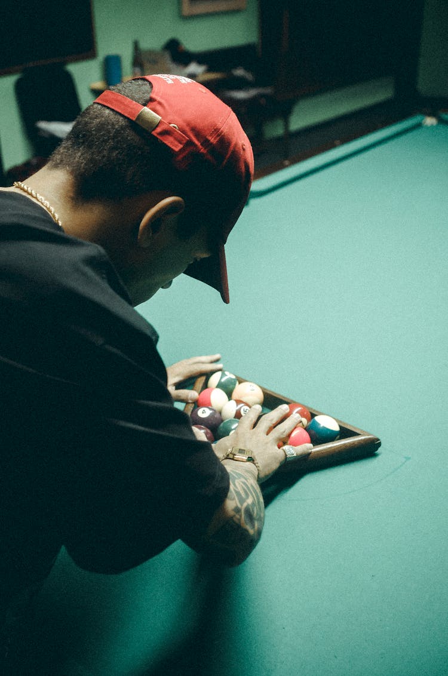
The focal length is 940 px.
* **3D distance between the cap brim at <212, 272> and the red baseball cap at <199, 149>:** 18.1 centimetres.
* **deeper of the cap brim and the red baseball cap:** The cap brim.
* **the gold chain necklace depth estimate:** 91.1 centimetres.
